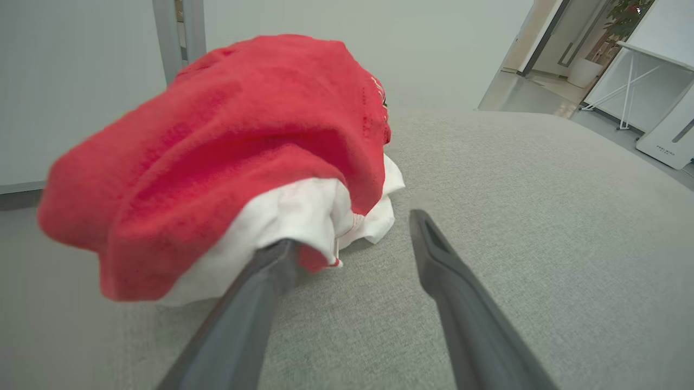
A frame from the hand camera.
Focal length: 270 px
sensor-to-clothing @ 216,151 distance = 3.5 inches
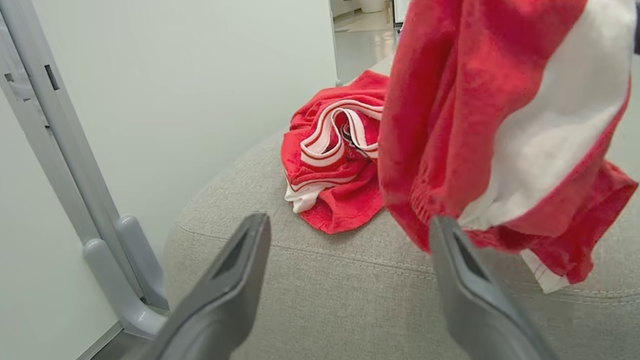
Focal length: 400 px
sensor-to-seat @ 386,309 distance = 13.6 inches
